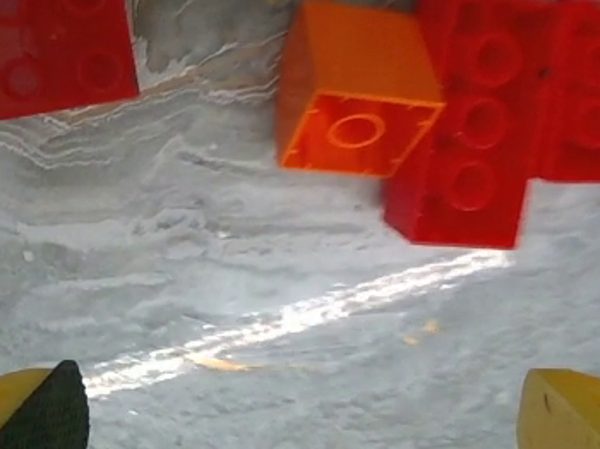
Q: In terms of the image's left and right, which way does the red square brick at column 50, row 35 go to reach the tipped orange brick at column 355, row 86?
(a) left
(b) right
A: (b) right
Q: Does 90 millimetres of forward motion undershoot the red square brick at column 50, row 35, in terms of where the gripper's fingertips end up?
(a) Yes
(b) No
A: (b) No
